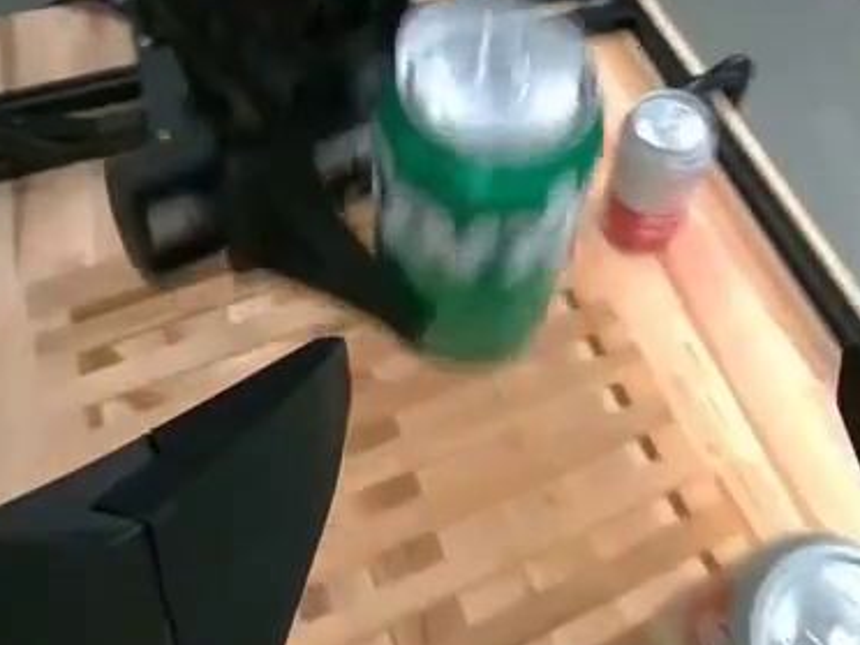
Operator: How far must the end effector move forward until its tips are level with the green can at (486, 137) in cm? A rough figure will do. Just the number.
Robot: 9
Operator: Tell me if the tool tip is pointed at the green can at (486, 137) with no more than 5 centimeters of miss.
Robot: Yes
